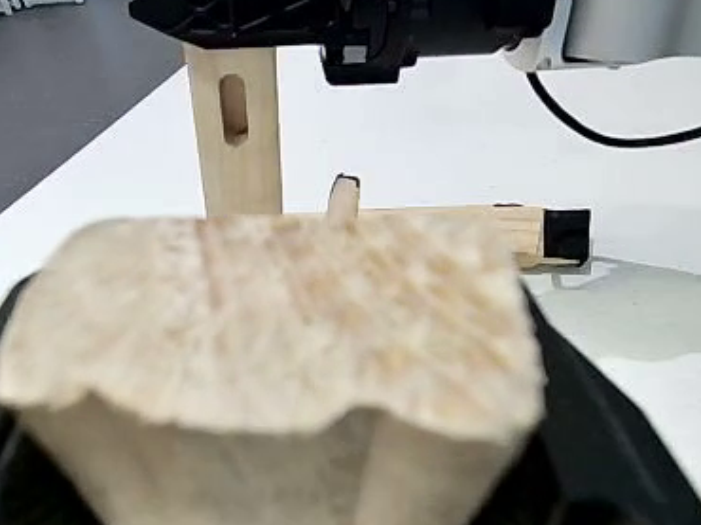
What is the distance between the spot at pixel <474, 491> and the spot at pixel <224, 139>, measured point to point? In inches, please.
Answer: about 8.1 in
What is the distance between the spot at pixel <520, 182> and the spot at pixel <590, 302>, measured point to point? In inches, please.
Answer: about 5.2 in
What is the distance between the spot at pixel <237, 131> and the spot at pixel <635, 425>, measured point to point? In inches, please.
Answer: about 8.3 in
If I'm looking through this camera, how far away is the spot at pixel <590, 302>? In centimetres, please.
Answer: about 33.5 cm
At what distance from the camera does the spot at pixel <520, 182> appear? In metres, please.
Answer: about 0.439 m
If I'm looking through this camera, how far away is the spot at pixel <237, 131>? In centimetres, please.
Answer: about 24.3 cm
